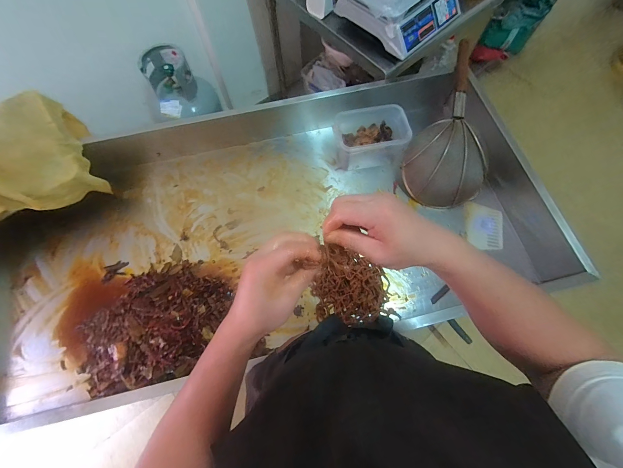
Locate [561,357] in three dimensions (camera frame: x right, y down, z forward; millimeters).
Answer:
(250, 123, 270)

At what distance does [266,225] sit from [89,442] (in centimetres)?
127.5

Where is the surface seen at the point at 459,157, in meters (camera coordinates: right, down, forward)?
(0.440, -0.226, 0.803)

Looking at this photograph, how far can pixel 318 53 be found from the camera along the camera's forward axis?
1.399 meters

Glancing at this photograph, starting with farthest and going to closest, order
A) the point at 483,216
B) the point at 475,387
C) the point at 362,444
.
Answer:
the point at 483,216 → the point at 475,387 → the point at 362,444

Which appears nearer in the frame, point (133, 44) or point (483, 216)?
point (483, 216)

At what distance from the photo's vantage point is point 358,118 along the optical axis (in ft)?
2.878

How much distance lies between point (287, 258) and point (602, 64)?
258.4 cm

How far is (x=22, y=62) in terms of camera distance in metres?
0.994

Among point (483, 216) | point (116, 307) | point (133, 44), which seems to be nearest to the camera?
point (116, 307)

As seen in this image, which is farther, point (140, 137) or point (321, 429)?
point (140, 137)

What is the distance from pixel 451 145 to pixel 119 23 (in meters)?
1.337

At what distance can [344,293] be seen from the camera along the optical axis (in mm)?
770

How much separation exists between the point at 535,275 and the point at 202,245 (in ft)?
3.354

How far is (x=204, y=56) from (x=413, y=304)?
4.481 feet

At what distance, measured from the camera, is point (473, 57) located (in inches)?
64.75

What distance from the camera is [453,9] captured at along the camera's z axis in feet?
2.880

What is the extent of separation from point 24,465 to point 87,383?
895 mm

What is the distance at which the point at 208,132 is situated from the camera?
1011 millimetres

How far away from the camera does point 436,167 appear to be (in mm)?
830

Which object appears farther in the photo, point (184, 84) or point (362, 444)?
point (184, 84)

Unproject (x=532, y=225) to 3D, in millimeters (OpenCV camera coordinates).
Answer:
(634, -25, 777)

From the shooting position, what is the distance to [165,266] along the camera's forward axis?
841mm
